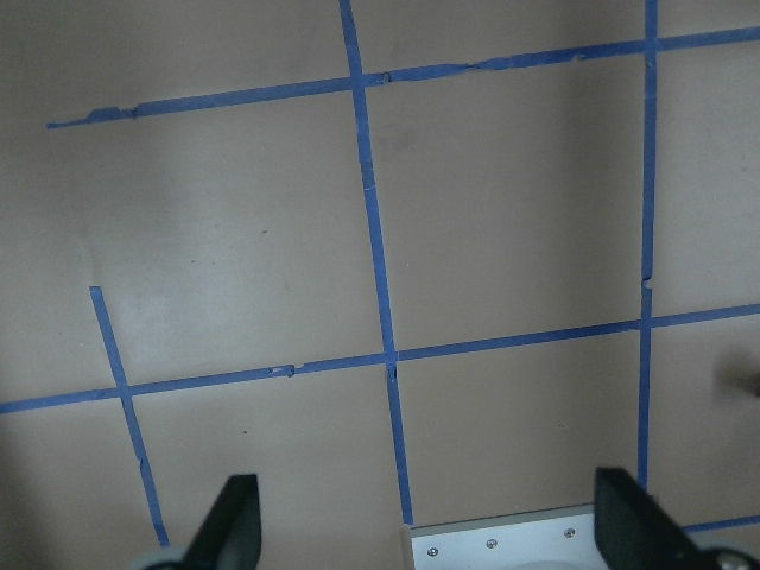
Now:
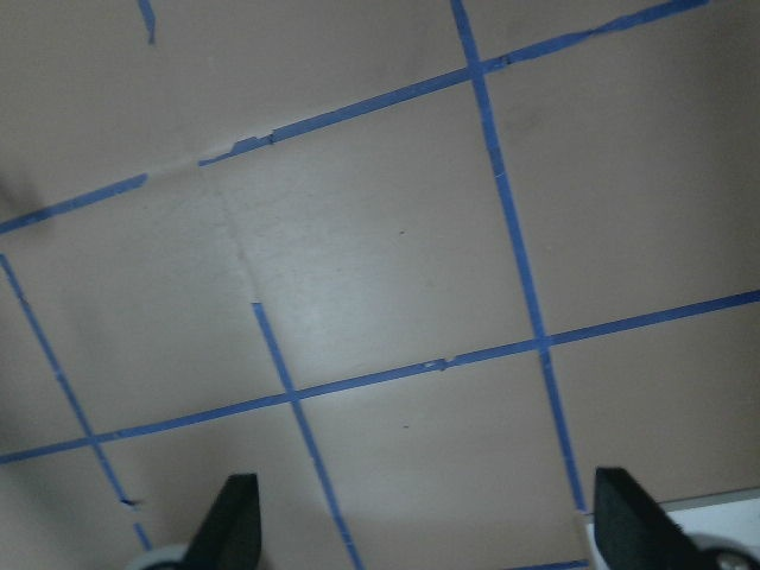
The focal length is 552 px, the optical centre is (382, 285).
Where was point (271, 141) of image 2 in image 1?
[134, 115]
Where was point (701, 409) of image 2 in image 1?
[525, 432]
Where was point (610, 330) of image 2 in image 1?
[454, 351]
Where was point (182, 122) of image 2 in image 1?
[32, 76]
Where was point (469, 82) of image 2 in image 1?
[350, 92]
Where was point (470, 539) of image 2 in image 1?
[299, 551]
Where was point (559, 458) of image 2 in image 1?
[394, 472]
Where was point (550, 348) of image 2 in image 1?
[397, 363]
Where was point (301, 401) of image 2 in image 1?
[133, 398]
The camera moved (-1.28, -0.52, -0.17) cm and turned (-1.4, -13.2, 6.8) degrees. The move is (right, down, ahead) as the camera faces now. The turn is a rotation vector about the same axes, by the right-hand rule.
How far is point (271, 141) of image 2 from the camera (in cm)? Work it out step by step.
In image 1: (134, 115)
Lens distortion: small
Corrected for the turn = (134, 115) rotated by (1.4, 13.2, -6.8) degrees = (256, 135)
Shift in x = 256 - 271 = -15 px
Pixels from centre = 256 - 382 = -126 px
Depth = (focal length × move right - pixels from centre × move ahead) / shift = (552 × (-1.28) - (-126) × (-0.17)) / (-15) = (-706.56 - 21.42) / (-15) = -727.98 / (-15) = 48.5 cm
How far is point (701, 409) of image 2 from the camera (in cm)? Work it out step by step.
In image 1: (525, 432)
Lens distortion: small
Corrected for the turn = (525, 432) rotated by (1.4, 13.2, -6.8) degrees = (688, 404)
Shift in x = 688 - 701 = -13 px
Pixels from centre = 688 - 382 = 306 px
Depth = (focal length × move right - pixels from centre × move ahead) / shift = (552 × (-1.28) - 306 × (-0.17)) / (-13) = (-706.56 - (-52.02)) / (-13) = -654.54 / (-13) = 50.3 cm
